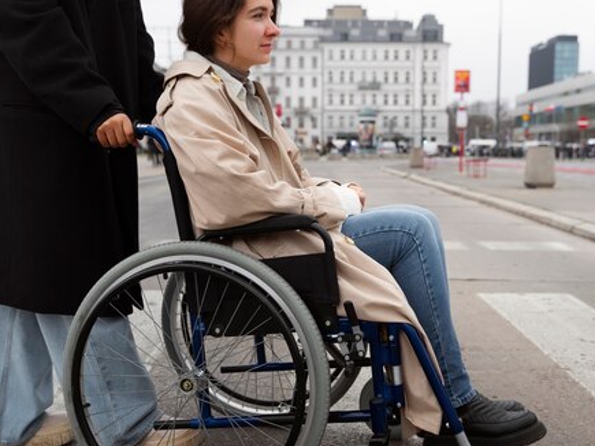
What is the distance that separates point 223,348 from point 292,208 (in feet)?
1.66

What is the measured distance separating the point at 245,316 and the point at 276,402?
0.63 meters

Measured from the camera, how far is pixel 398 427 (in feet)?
8.46

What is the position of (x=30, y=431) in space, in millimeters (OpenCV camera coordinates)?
(-976, 764, 2843)

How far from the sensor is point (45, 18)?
2406 mm

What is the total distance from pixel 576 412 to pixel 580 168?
3788cm

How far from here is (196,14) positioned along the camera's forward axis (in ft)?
8.00

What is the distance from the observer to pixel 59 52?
2400mm

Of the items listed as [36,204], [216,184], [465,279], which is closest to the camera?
[216,184]

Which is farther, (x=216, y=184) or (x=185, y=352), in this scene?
(x=185, y=352)

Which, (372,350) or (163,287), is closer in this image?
(372,350)

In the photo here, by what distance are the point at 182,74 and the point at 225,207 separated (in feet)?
1.51

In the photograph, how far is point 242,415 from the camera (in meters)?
2.56

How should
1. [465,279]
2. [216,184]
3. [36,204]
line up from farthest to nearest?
[465,279] > [36,204] > [216,184]

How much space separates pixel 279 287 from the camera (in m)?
2.07

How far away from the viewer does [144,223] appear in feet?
35.9

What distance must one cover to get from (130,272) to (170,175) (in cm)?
30

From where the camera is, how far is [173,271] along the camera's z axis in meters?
2.14

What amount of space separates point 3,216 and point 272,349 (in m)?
0.96

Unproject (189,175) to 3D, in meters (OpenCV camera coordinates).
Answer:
(-0.30, -0.13, 2.16)

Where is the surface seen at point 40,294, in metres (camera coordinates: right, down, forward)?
(-0.82, 0.23, 2.50)

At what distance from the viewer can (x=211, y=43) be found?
2.47 m
